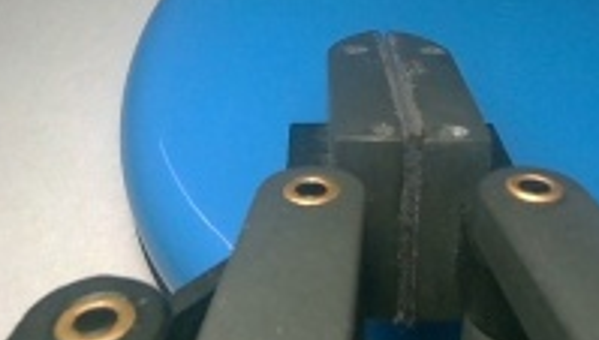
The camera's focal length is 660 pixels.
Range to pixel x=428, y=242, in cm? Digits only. 7.9
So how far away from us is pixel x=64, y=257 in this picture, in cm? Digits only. 13.8
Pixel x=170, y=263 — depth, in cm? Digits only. 11.1
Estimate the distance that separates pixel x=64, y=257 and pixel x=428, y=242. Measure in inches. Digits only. 3.4
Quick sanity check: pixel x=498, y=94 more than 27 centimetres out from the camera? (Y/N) N
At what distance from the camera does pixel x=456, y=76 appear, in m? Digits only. 0.089
